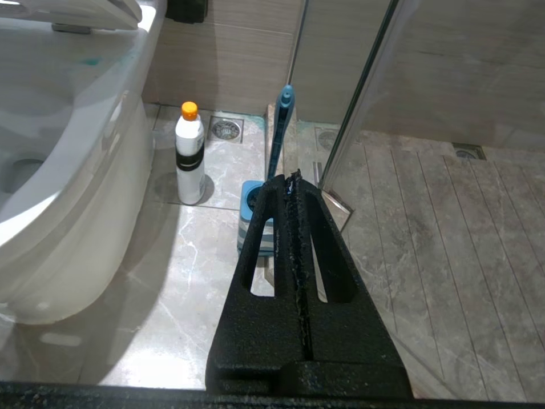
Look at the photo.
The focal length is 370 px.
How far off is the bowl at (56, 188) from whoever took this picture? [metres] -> 0.432 m.
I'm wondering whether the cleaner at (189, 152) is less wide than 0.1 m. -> yes
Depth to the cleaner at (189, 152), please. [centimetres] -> 77.1 cm.
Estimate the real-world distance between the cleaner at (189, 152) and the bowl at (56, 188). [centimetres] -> My estimate is 36.6 cm.
